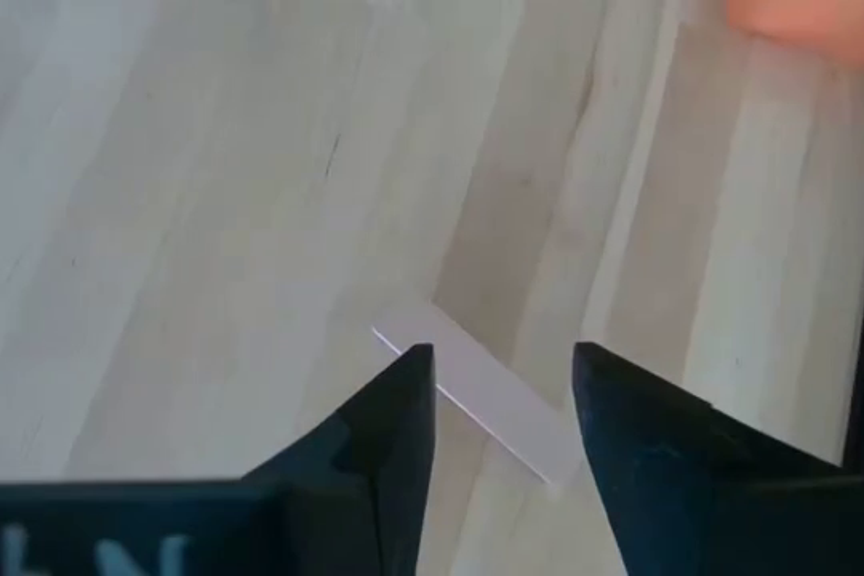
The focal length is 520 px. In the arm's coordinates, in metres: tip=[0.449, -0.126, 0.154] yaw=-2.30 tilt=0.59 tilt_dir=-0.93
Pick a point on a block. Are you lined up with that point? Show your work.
Block: pixel (471, 399)
Spot straight below the gripper: (434, 389)
Offset right in the picture ≈ 0.020 m
Offset up in the picture ≈ -0.005 m
Picture right, in the arm's axes = (cos(yaw), sin(yaw)) = (cos(-2.30), sin(-2.30)) = (-0.666, -0.746)
Picture up, in the arm's axes = (-sin(yaw), cos(yaw)) = (0.746, -0.666)
Move = offset right * picture right + offset up * picture up = 0.020 * (-0.666, -0.746) + (-0.005) * (0.746, -0.666) = (-0.017, -0.012) m
New position = tip + move = (0.449, -0.126) + (-0.017, -0.012) = (0.432, -0.138) m
Length of the move = sqrt((-0.017)^2 + (-0.012)^2) = 0.021 m
Lined up (within 0.02 m)? 0.021 >= 0.02, so no
